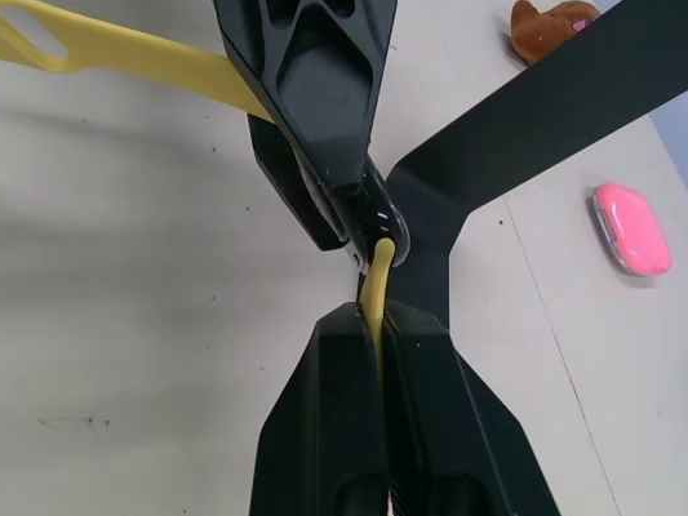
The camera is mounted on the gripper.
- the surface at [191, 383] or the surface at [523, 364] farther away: surface at [523, 364]
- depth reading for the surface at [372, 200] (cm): 8.8
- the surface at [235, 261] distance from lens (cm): 18.5
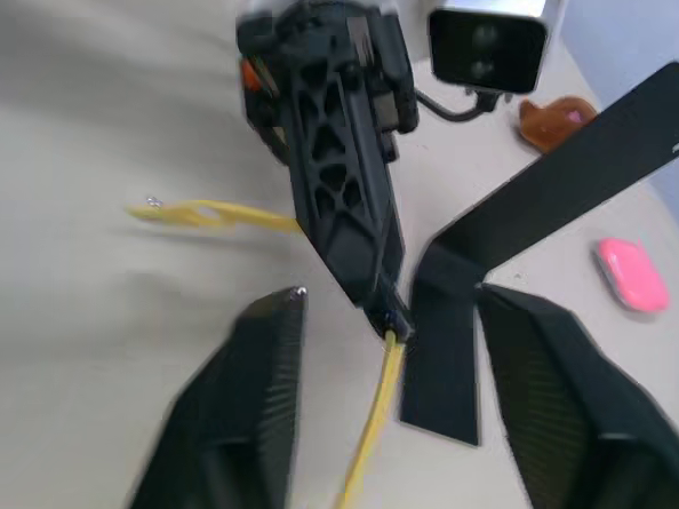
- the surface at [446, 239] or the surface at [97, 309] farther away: surface at [446, 239]
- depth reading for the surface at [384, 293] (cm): 11.8
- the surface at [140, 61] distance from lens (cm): 25.7
